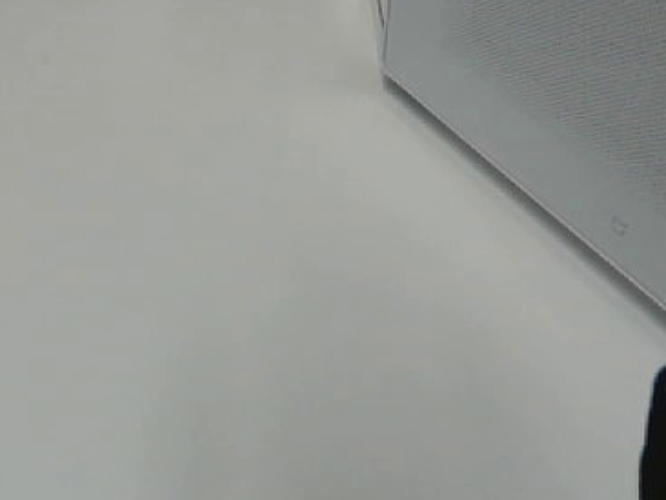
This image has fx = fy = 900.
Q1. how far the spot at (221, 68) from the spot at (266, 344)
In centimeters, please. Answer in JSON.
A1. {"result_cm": 20.7}

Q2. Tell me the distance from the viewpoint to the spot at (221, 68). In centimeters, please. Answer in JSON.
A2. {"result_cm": 55.4}

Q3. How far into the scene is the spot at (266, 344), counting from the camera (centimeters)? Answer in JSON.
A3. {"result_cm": 42.7}

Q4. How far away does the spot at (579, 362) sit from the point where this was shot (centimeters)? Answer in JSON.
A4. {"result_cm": 42.8}

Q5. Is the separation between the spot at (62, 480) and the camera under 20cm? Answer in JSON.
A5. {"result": false}

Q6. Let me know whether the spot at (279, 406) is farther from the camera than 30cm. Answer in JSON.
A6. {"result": true}

